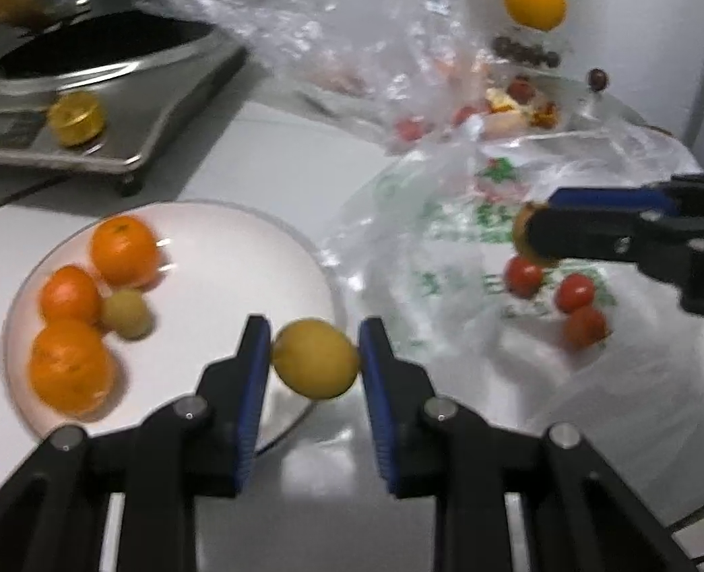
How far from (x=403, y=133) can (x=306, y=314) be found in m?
0.242

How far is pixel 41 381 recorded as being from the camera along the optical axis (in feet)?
0.439

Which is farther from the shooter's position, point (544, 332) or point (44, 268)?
point (544, 332)

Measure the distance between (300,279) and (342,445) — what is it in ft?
0.302

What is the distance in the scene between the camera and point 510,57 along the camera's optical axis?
516 millimetres

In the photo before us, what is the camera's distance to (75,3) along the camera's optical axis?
290mm

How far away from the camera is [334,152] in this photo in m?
0.373

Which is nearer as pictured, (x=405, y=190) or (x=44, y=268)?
(x=44, y=268)

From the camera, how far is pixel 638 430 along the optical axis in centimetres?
19.1

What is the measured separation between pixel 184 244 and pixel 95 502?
0.201 metres

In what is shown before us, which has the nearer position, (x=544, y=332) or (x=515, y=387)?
(x=515, y=387)

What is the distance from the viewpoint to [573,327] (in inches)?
9.07

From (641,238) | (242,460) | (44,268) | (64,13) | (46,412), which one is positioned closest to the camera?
(242,460)

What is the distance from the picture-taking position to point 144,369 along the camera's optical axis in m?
0.187

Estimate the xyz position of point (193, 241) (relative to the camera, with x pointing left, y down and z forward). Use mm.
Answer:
(99, -26, 242)

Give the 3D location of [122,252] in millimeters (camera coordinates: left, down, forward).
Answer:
(122, -15, 197)

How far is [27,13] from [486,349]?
1.312 feet

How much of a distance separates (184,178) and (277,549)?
0.287 meters

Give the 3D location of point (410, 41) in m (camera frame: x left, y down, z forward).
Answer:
(-0.062, -0.232, 0.345)

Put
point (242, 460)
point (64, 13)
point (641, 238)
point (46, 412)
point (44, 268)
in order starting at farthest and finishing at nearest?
point (64, 13)
point (44, 268)
point (46, 412)
point (641, 238)
point (242, 460)

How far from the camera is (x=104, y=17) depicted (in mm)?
318

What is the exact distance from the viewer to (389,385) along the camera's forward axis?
0.097 metres

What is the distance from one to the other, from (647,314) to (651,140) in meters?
0.156
